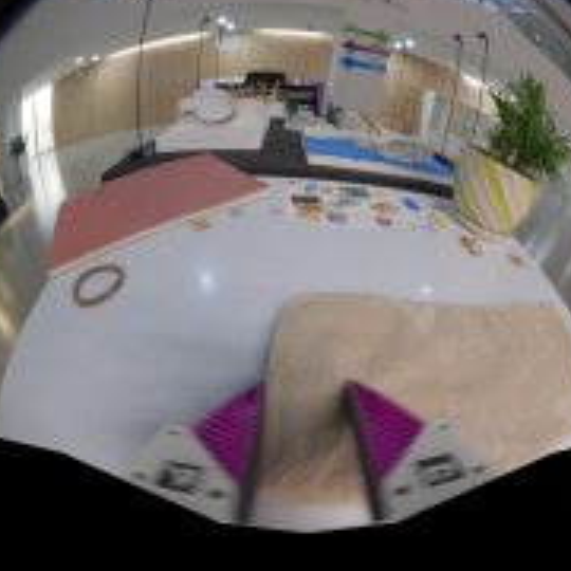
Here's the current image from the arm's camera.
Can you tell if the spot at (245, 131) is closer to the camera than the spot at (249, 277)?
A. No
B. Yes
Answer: A.
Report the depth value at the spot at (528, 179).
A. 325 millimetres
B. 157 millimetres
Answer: A.
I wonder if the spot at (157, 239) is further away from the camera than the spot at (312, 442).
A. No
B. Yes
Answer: B.
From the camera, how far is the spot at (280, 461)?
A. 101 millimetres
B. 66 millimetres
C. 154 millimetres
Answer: C.
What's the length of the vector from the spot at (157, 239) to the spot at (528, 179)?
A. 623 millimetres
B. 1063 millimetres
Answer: A.
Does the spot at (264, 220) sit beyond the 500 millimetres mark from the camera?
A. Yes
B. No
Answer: B.
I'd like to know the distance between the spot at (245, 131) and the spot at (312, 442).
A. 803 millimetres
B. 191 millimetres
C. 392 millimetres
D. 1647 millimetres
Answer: A.
